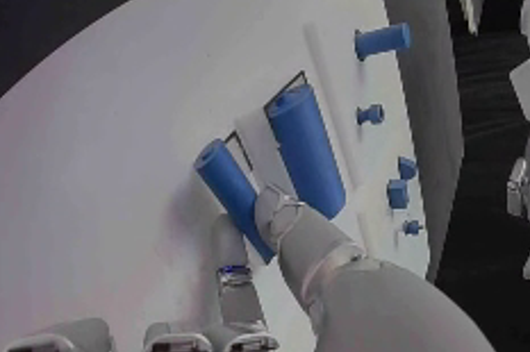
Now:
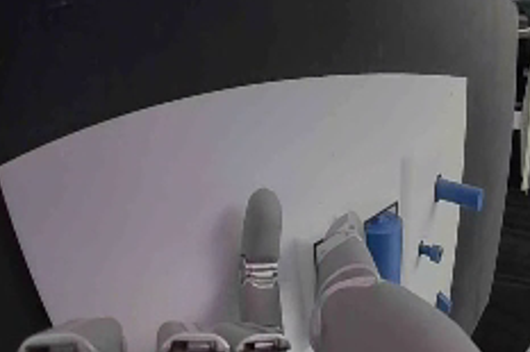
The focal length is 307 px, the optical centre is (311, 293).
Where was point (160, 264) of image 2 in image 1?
[48, 260]
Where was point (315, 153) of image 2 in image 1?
[187, 61]
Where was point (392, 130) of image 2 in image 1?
[280, 2]
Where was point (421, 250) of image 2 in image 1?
[361, 118]
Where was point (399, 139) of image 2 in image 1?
[292, 8]
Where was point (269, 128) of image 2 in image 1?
[122, 61]
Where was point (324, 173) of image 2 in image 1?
[206, 77]
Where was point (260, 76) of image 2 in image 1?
[95, 16]
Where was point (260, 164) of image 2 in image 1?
[123, 102]
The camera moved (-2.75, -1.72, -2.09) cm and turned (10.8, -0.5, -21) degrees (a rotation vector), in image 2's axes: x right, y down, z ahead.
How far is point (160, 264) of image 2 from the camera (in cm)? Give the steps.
Same point in image 1: (48, 260)
Lens distortion: too large to triangulate
Estimated depth ≈ 11.0 cm
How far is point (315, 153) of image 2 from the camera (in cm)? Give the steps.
Same point in image 1: (187, 61)
Lens distortion: too large to triangulate
Estimated depth ≈ 15.5 cm
